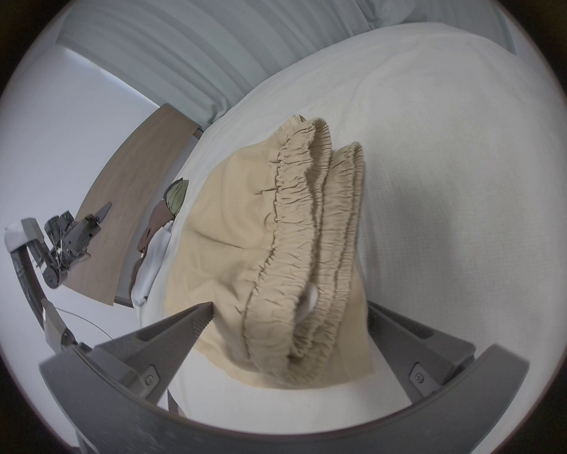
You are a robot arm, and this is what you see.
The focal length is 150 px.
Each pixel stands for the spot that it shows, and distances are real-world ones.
The distance from the spot at pixel (173,290) to the spot at pixel (192,131) is 57 inches.
When the spot at pixel (345,188) and the spot at pixel (192,131) are compared by camera distance, the farther is the spot at pixel (192,131).
Between the spot at pixel (183,187) and the spot at pixel (333,131), the distance is 22 inches.
The depth of the spot at pixel (296,113) is 9 inches.
Of the spot at pixel (183,187) and the spot at pixel (336,251), the camera is farther from the spot at pixel (183,187).
From where the picture was taken, the spot at pixel (173,290) is about 6 inches away.
